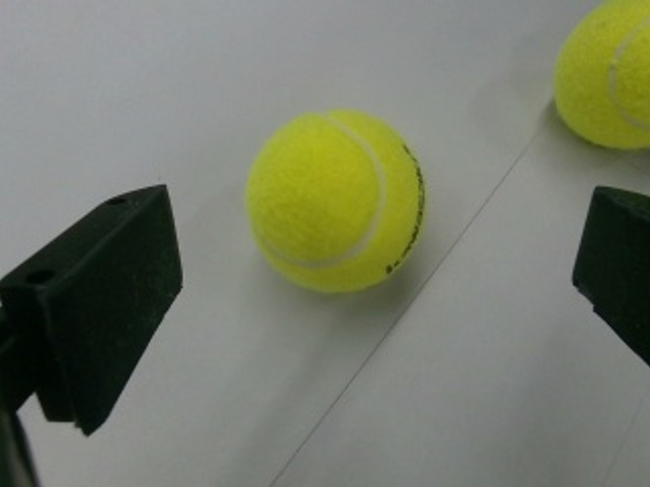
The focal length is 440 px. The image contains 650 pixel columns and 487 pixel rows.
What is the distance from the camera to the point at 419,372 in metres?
0.169

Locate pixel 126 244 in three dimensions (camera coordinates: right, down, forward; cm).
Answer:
(-3.4, 0.0, 7.9)

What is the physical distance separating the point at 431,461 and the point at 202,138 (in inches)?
6.94

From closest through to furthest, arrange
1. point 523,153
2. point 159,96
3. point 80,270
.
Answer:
point 80,270, point 523,153, point 159,96

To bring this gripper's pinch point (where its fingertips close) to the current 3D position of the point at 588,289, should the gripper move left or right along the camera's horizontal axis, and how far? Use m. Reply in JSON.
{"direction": "right", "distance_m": 0.046}

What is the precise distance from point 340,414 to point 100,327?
113 mm

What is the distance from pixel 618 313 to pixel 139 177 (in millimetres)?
200

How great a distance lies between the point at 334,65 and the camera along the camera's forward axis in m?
0.240

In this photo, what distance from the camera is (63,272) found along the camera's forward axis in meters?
0.065

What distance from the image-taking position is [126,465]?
16.0cm

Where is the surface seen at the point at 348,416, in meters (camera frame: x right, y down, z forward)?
(0.009, 0.065, 0.163)

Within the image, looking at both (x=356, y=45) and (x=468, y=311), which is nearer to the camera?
(x=468, y=311)

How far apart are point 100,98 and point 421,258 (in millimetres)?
185

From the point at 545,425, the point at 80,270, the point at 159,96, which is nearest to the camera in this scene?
the point at 80,270

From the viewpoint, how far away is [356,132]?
140 mm

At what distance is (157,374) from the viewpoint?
17.3 cm

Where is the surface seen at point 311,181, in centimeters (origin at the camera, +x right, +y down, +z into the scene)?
(-0.4, -1.9, 13.4)

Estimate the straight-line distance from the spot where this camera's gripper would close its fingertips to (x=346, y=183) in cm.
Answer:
3.0

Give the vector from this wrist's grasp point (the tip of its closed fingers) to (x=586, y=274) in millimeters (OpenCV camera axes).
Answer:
(45, 11, -16)

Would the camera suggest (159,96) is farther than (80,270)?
Yes

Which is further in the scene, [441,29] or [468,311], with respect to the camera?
[441,29]

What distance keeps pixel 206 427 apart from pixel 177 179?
0.112 m

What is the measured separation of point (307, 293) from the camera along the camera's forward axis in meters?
0.185

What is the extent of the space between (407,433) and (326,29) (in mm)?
216

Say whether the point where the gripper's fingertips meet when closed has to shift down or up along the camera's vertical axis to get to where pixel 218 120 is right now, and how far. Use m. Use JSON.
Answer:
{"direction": "up", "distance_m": 0.058}

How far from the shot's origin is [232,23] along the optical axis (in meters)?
0.257

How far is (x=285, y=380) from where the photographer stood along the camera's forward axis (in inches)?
6.70
